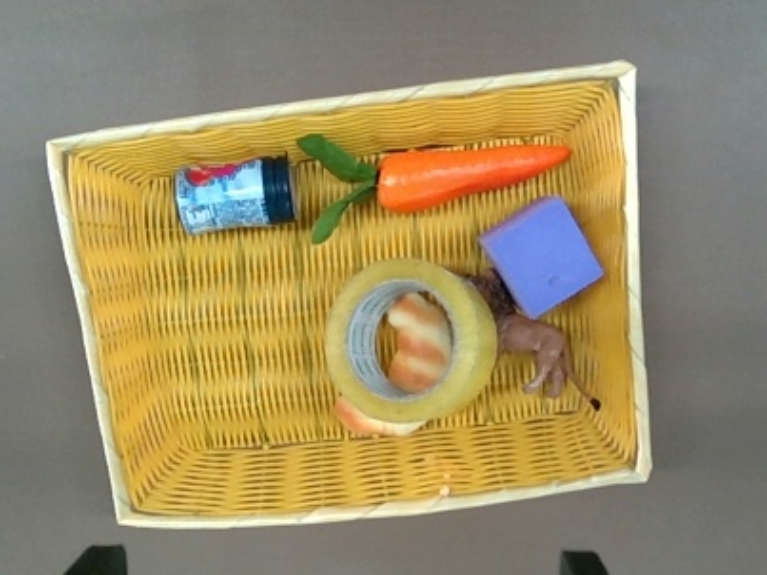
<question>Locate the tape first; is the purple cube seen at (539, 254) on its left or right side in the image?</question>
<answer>Right</answer>
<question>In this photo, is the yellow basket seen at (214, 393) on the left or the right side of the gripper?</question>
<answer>Left</answer>
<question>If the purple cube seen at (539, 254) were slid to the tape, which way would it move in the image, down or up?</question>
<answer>Down</answer>
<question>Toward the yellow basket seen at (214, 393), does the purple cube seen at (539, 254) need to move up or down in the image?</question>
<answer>Down</answer>
